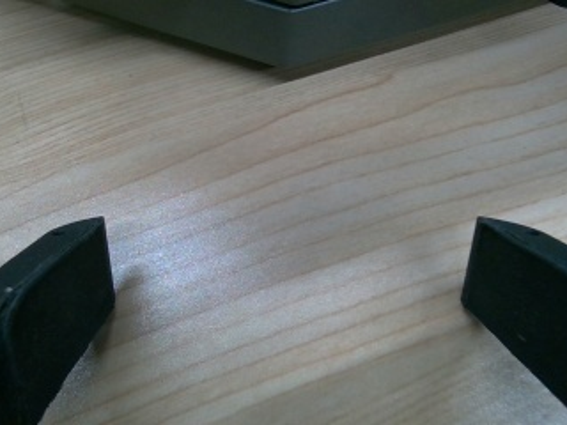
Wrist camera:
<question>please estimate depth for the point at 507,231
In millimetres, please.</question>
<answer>88</answer>
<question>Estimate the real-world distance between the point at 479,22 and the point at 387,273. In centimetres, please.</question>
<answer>14.7</answer>
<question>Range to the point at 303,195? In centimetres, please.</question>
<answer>14.3</answer>
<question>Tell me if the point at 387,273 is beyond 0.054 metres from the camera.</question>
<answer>Yes.</answer>
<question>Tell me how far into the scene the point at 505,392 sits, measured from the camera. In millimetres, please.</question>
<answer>116</answer>
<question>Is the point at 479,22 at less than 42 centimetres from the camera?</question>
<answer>Yes.</answer>
